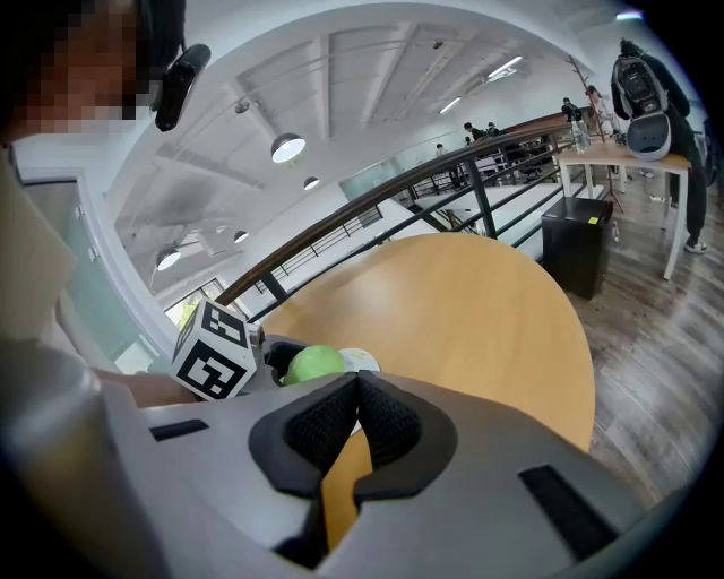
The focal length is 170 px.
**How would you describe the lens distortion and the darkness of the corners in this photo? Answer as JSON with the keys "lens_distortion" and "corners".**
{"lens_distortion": "strong fisheye curve", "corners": "dark"}

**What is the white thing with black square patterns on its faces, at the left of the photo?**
A cube with printed markers

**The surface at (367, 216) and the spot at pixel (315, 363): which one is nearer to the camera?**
spot at pixel (315, 363)

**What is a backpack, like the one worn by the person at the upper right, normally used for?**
It is used for carrying belongings on your back.

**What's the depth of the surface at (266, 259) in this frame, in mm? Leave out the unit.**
823

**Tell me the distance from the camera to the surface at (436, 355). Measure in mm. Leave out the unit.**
209

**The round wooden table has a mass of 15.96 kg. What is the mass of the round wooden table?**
15.96 kg

